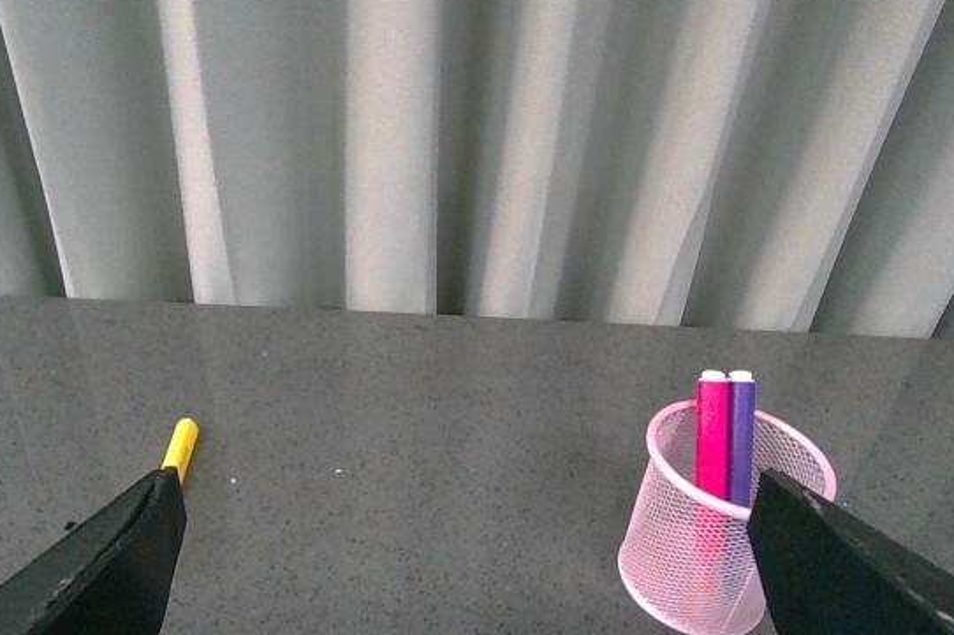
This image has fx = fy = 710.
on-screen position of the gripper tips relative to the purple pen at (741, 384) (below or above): below
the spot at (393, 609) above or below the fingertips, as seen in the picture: below
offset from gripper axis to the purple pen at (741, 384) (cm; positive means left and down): [-16.8, 12.5]
